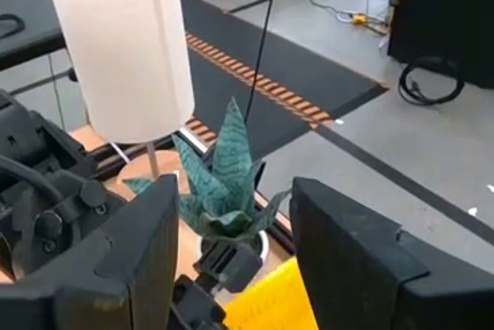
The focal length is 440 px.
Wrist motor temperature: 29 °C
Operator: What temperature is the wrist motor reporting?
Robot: The wrist motor is reporting 29 °C.
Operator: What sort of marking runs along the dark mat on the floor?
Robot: It has a band of orange and dark stripes.
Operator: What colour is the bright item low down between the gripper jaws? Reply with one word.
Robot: Yellow
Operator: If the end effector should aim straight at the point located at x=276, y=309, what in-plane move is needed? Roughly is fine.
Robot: 57 mm to the right, 232 mm down
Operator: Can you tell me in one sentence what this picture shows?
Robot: A robot gripper's dark jaws frame a potted plant on a table beside a white lampshade-like object, with a grey floor and dark mats beyond.
